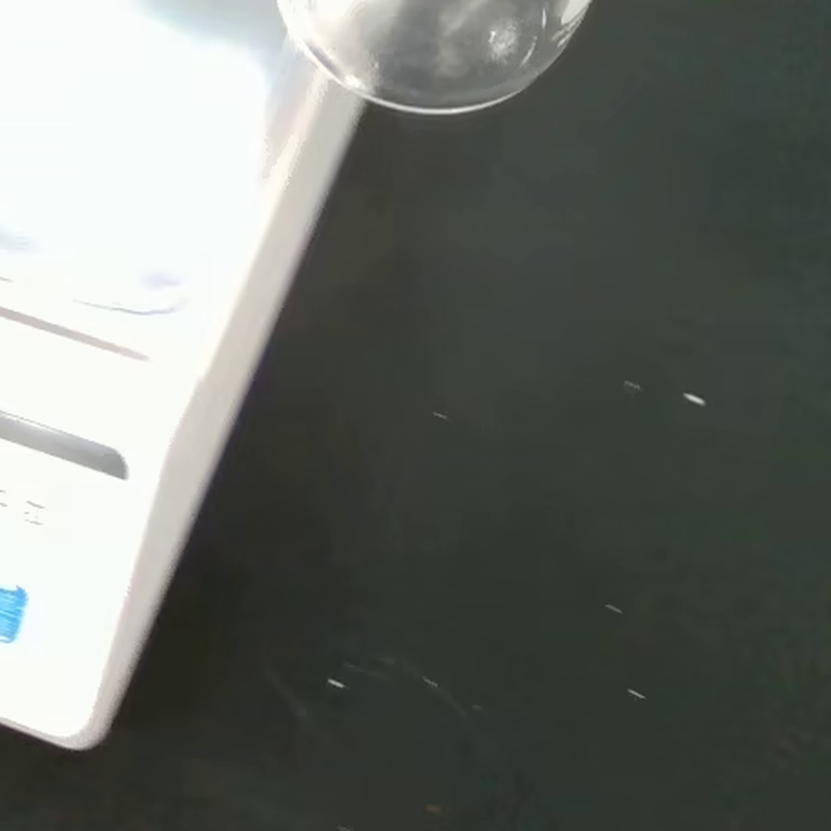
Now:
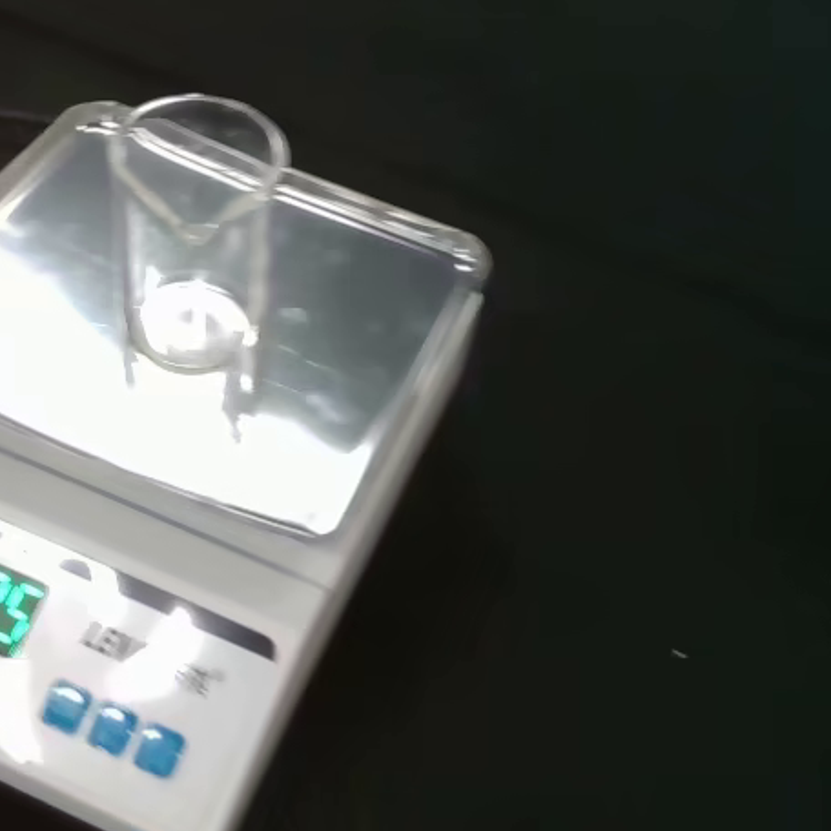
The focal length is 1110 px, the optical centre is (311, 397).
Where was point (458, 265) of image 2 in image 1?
out of view
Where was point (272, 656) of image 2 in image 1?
[123, 473]
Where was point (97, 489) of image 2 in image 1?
out of view
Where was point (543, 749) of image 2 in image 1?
[518, 535]
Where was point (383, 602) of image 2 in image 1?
[306, 369]
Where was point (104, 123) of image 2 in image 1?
out of view
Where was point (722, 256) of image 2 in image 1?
out of view
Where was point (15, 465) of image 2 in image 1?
out of view
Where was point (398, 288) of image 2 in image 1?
out of view
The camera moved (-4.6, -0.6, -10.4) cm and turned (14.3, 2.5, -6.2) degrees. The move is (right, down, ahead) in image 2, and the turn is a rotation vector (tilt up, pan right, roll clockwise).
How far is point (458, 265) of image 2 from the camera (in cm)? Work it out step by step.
Same point in image 1: out of view, so can't triangulate
Estimated depth ≈ 41.4 cm
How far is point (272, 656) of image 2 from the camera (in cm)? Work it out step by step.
Same point in image 1: (123, 473)
Lens distortion: small
Without the rotation = (123, 473) rotated by (-14.3, -2.5, 6.2) degrees = (39, 738)
Shift in x = 39 - 272 = -233 px
Pixels from centre = 39 - 311 = -272 px
Depth = (focal length * move right - pixels from centre * move ahead) / shift = (1110 * (-4.6) - (-272) * (-10.4)) / (-233) = (-5106 - 2828.8) / (-233) = -7934.8 / (-233) = 34.1 cm
